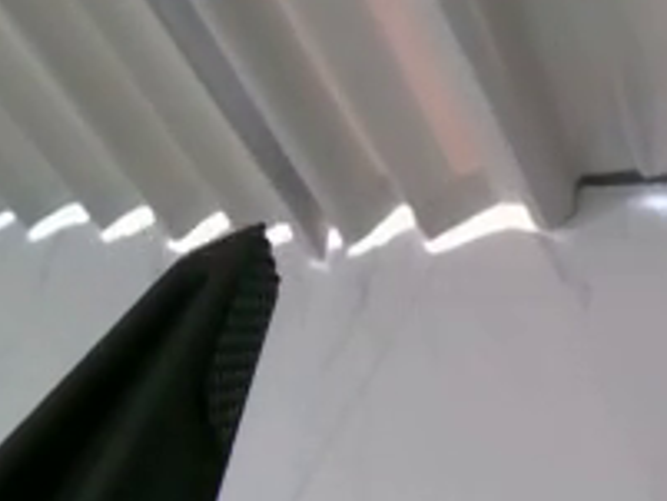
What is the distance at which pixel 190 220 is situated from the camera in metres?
2.078

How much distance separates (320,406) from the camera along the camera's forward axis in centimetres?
159.7

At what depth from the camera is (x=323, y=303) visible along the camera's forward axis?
177.2 centimetres

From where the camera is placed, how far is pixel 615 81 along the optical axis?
60.97 inches

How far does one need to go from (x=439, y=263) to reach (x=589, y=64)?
398 millimetres

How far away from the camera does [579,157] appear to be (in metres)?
1.661

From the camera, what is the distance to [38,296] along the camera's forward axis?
2142mm

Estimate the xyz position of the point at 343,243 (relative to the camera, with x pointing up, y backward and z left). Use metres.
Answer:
(0.009, -1.859, -0.027)

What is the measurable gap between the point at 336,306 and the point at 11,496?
5.216 feet

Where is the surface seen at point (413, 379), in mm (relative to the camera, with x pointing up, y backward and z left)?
(-187, -1550, -119)

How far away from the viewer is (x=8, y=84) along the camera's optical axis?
2052mm

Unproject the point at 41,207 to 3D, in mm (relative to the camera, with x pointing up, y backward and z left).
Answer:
(80, -2303, 547)

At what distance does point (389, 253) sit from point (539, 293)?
0.311m

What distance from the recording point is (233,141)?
1.823 meters

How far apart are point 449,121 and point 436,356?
365 millimetres

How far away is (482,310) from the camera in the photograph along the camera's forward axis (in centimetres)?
158.9
